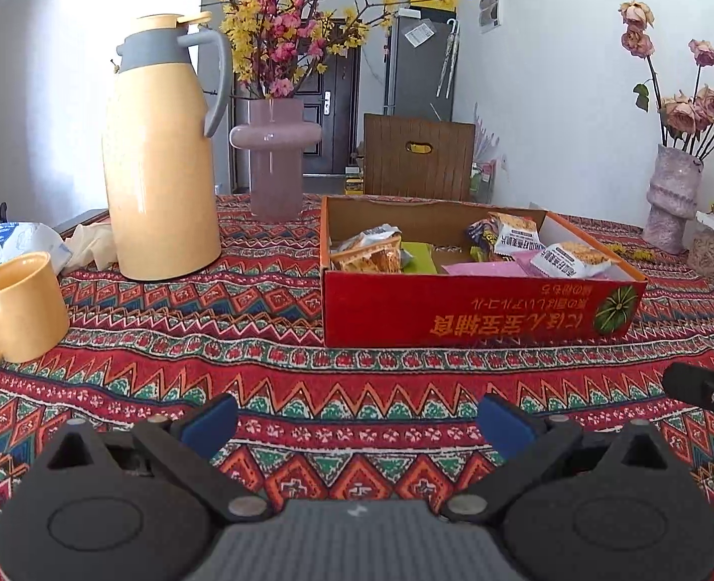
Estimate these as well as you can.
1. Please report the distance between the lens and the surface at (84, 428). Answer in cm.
7 centimetres
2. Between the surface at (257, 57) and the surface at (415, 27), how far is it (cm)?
284 centimetres
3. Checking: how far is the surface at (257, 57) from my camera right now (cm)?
46 centimetres
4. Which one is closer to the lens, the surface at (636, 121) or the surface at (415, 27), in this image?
the surface at (636, 121)
